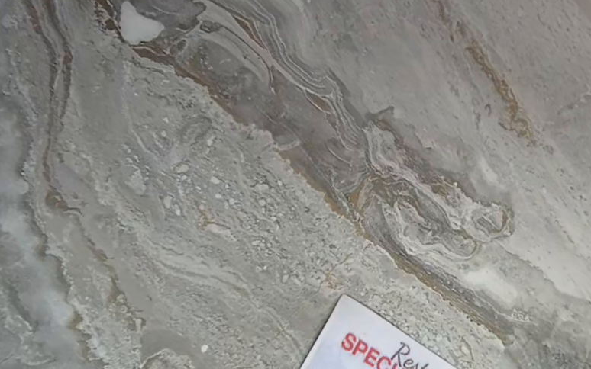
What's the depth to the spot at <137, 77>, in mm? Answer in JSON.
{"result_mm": 279}

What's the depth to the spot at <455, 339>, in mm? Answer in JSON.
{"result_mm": 266}

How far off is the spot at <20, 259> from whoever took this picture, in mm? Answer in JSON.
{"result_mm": 254}

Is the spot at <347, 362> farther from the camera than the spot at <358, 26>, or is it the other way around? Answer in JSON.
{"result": "spot at <358, 26>"}

